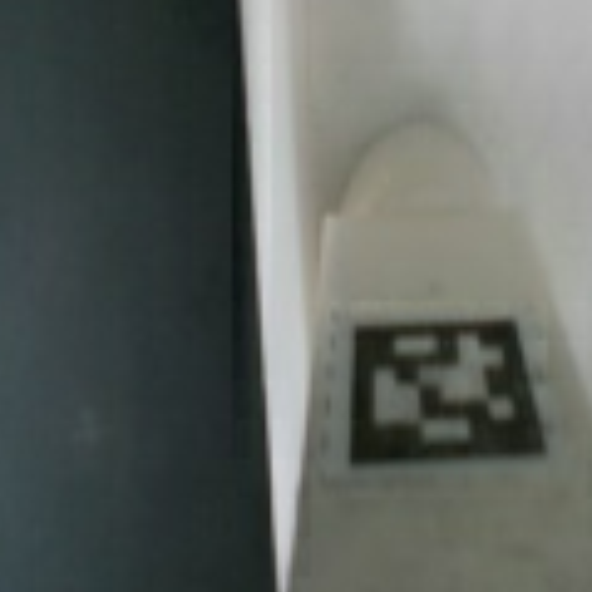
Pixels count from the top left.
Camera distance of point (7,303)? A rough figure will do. approximately 16 centimeters
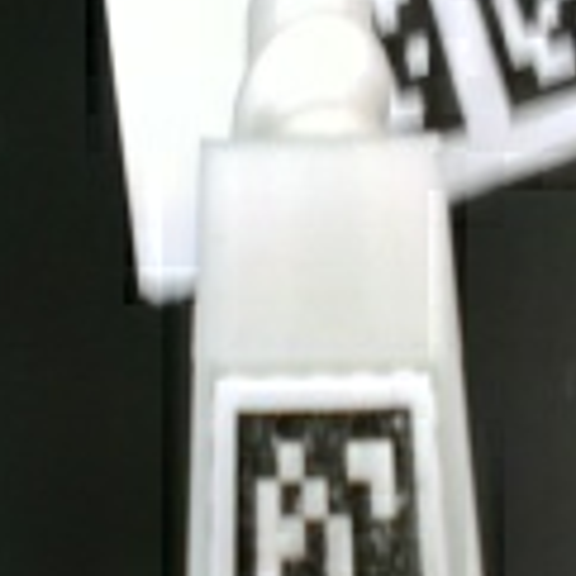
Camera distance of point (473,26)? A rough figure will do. approximately 24 centimeters
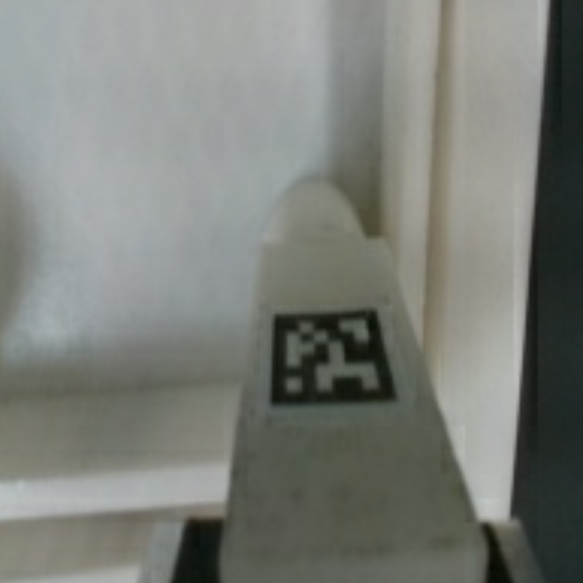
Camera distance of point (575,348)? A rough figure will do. approximately 15 centimeters
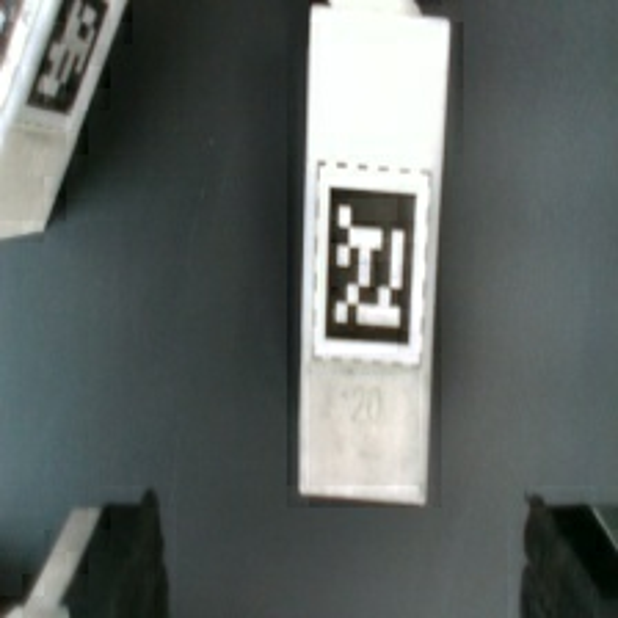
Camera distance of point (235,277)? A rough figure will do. approximately 13 centimeters
